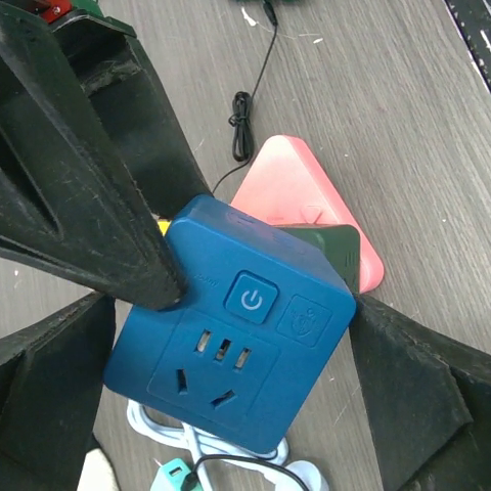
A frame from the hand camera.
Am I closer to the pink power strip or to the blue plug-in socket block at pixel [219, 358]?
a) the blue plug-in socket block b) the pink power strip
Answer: a
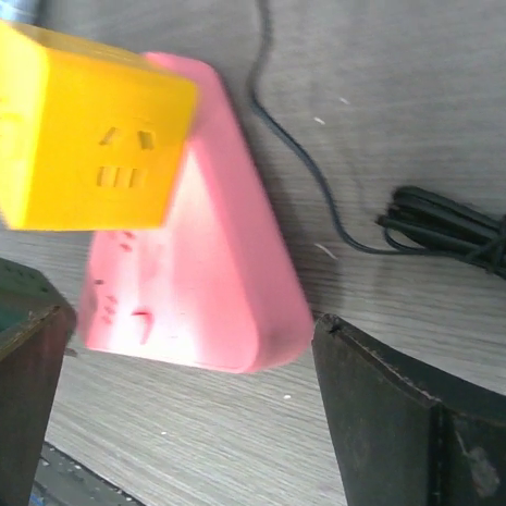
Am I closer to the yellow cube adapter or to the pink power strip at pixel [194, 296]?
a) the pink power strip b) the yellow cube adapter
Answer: a
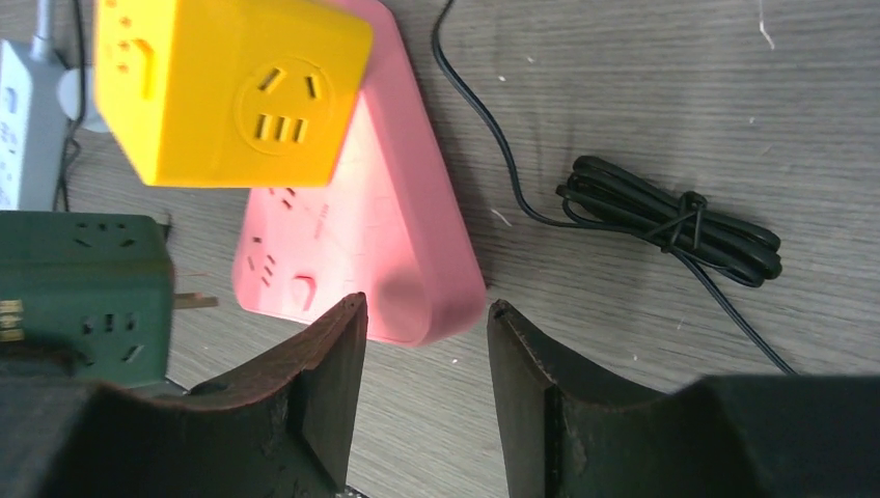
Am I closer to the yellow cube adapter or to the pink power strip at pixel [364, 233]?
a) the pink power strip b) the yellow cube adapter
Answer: a
